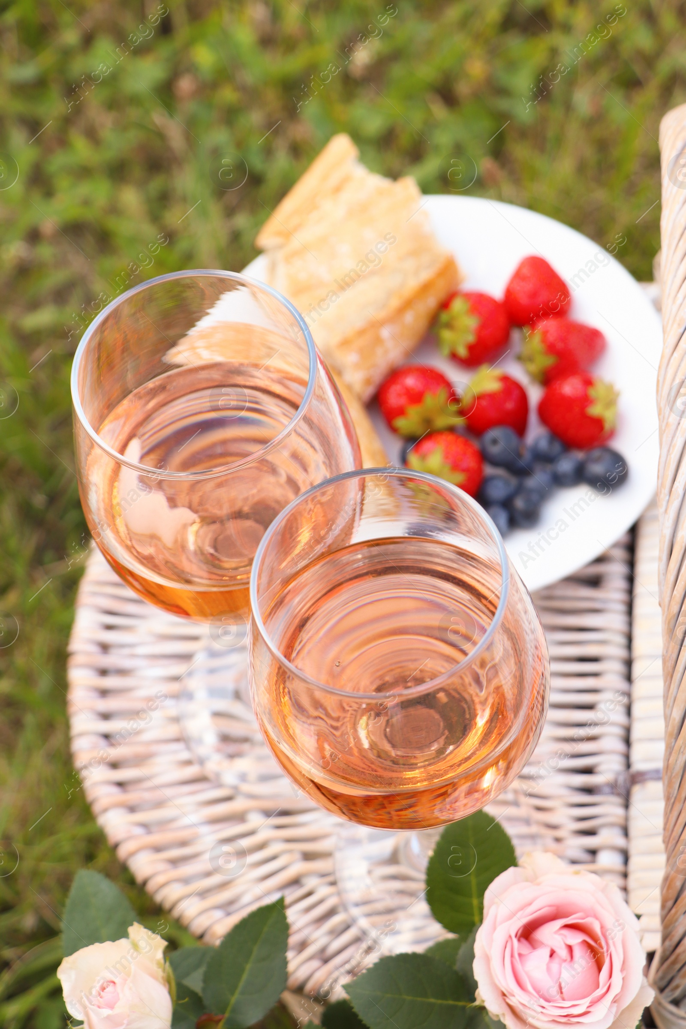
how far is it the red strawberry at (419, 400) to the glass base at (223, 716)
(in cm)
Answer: I get 16.3 cm.
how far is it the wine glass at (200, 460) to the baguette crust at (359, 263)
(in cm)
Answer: I get 19.9 cm.
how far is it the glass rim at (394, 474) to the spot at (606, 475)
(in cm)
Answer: I get 18.2 cm.
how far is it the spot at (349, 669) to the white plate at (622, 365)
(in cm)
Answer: I get 23.3 cm.
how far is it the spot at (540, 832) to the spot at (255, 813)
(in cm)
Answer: I get 10.6 cm.
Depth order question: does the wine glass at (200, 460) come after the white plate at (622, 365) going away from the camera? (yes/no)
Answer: No
